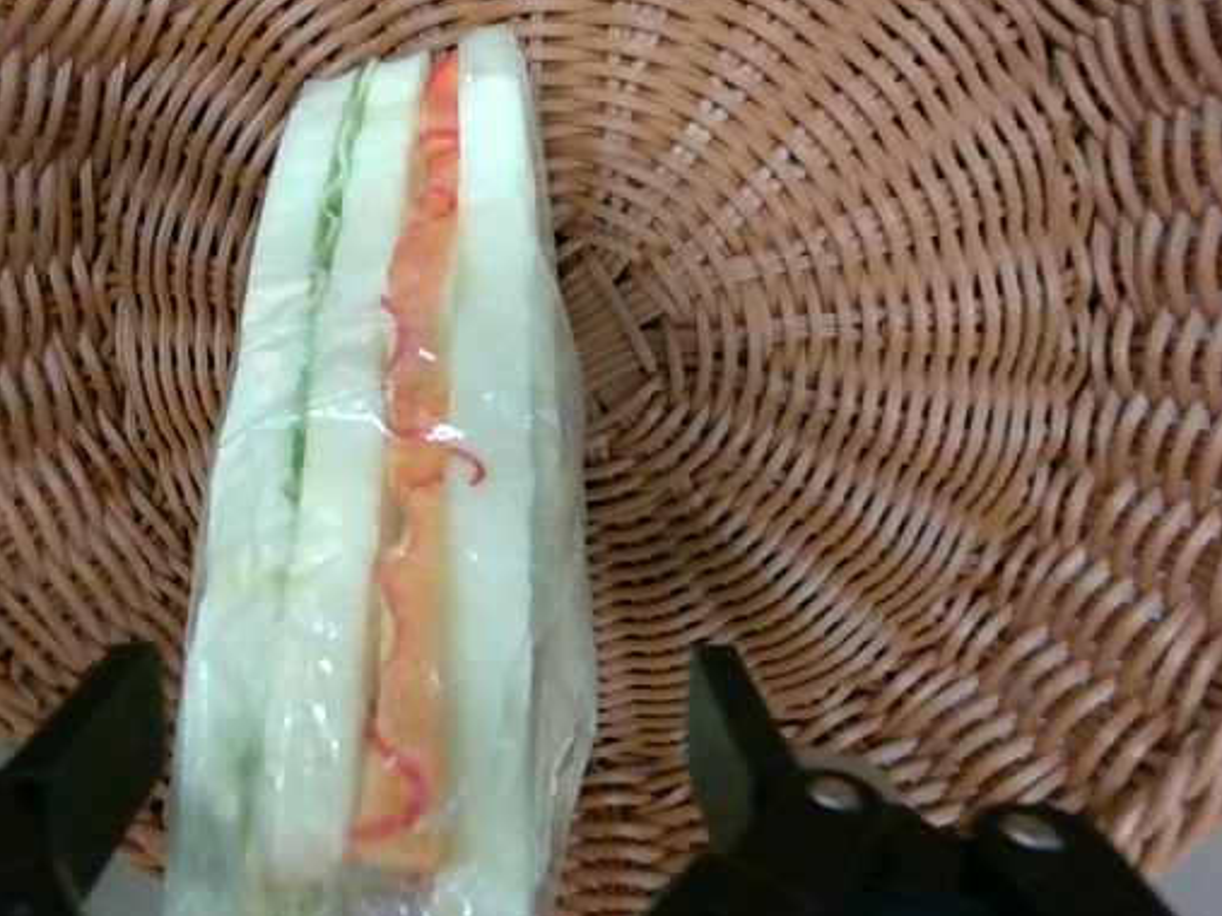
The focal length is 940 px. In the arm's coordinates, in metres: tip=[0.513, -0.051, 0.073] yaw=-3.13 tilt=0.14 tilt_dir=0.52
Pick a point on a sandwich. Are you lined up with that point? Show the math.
Sandwich: pixel (391, 495)
Spot straight below the gripper: (433, 663)
Gap right in the picture ≈ -0.001 m
Gap up in the picture ≈ 0.041 m
Picture right, in the arm's axes = (cos(yaw), sin(yaw)) = (cos(-3.13), sin(-3.13)) = (-1.000, -0.012)
Picture up, in the arm's axes = (-sin(yaw), cos(yaw)) = (0.012, -1.000)
Move = gap right × picture right + gap up × picture up = -0.001 × (-1.000, -0.012) + 0.041 × (0.012, -1.000) = (0.001, -0.041) m
Target = tip + move = (0.513, -0.051) + (0.001, -0.041) = (0.514, -0.092) m
Distance to move = √(0.001² + (-0.041)²) = 0.041 m
Lined up (within 0.02 m)? 0.041 ≥ 0.02, so no
